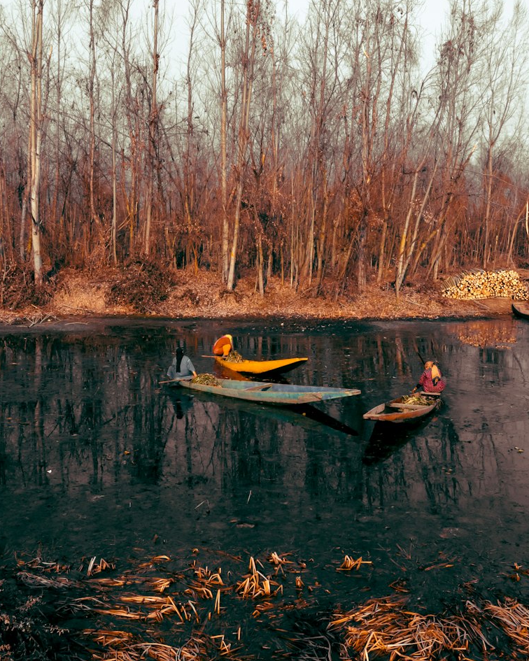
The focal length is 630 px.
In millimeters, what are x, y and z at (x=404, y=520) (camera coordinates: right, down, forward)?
(1747, 2360, 7743)

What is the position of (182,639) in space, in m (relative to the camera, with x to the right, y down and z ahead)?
(-0.70, 2.65, 5.36)

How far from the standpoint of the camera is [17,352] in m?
18.4

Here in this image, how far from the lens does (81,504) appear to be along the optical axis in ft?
27.0

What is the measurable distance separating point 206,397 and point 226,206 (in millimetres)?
15498

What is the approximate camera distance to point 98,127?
34425mm

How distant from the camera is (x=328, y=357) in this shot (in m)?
18.0

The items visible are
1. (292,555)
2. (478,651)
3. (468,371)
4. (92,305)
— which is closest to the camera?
(478,651)

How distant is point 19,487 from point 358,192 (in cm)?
2116

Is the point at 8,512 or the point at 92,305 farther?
the point at 92,305

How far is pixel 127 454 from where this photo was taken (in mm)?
10073

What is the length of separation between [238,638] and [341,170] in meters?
29.1

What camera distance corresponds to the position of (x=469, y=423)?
38.4 feet

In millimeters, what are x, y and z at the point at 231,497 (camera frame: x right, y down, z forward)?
(-444, 2246, 8440)

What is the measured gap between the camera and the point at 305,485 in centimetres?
886

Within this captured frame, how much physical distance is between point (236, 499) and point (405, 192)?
26.4 metres

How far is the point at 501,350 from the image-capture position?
1923 cm

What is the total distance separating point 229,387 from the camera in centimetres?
1353

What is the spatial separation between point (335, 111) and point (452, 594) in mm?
26096

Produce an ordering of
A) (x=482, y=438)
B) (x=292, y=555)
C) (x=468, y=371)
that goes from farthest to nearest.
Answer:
1. (x=468, y=371)
2. (x=482, y=438)
3. (x=292, y=555)

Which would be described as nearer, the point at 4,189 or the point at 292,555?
the point at 292,555

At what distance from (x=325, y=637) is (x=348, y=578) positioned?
1105 mm

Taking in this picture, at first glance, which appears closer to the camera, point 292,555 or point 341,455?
point 292,555
